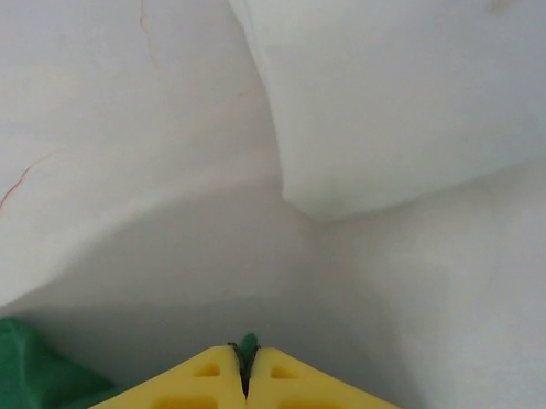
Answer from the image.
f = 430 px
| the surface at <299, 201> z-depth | 13.7 centimetres |
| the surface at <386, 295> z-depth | 13.3 centimetres |
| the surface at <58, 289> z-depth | 15.5 centimetres |
